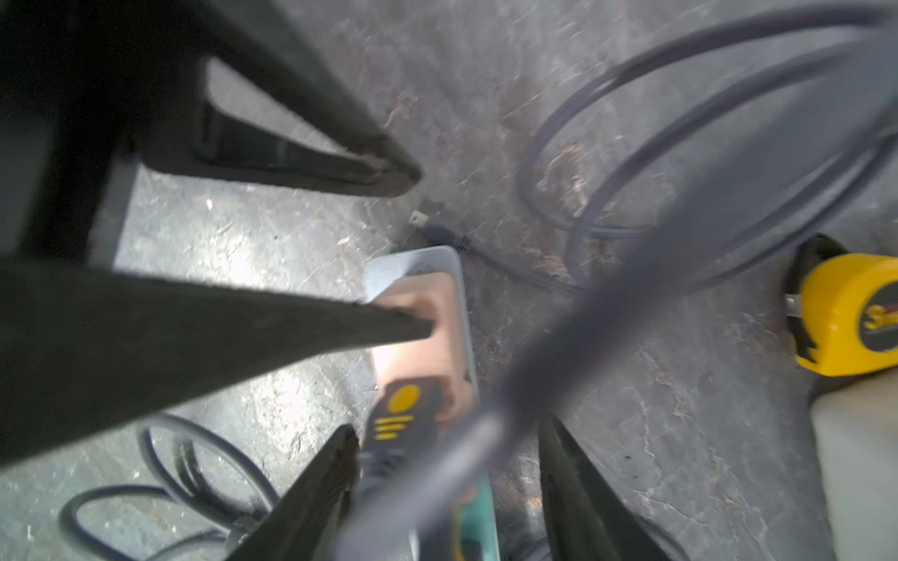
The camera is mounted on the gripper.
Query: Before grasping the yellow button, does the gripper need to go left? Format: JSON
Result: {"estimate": true}
